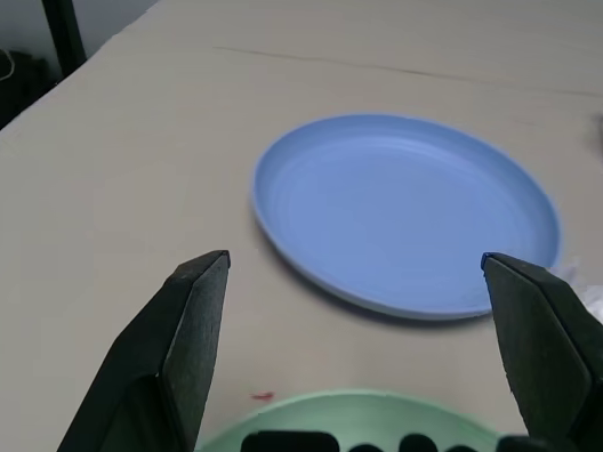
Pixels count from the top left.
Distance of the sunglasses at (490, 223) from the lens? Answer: No sunglasses visible.
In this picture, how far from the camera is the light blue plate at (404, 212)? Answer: Around 29.1 cm.
